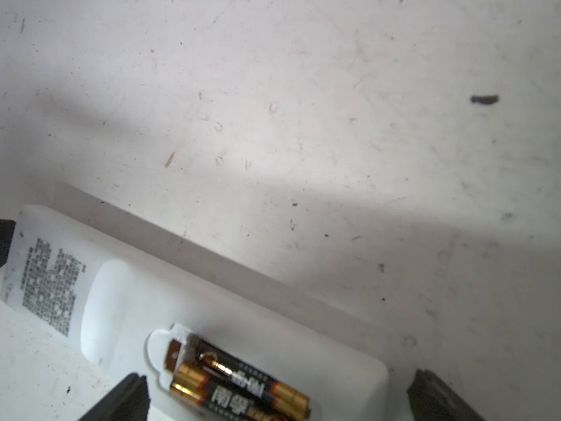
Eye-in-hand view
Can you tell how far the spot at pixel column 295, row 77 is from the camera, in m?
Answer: Estimated at 0.119 m.
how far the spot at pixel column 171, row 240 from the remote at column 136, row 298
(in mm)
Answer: Straight line: 28 mm.
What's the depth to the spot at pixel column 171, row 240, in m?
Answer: Around 0.134 m.
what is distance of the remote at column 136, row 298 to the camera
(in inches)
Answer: 4.6 in, roughly.
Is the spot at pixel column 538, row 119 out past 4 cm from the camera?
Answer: yes
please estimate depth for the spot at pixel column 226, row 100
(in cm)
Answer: Approximately 12.9 cm.
